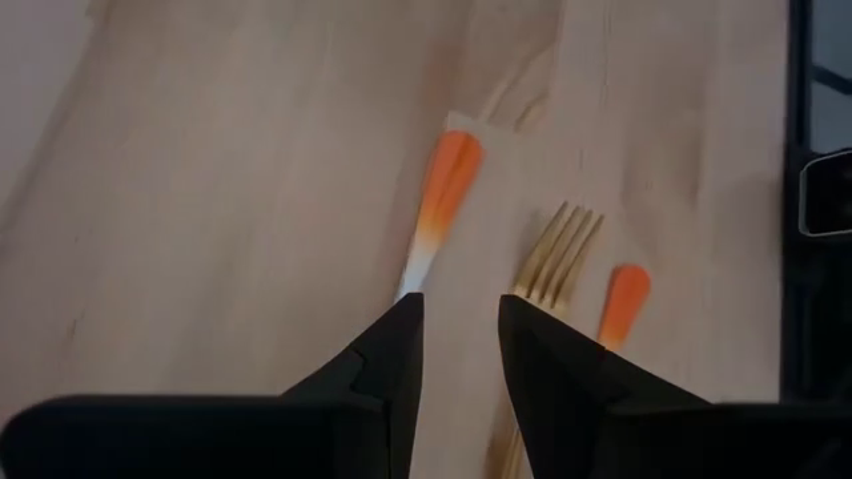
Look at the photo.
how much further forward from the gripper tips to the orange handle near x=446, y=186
0.085 meters
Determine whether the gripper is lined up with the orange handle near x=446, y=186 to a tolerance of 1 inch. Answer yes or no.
Yes
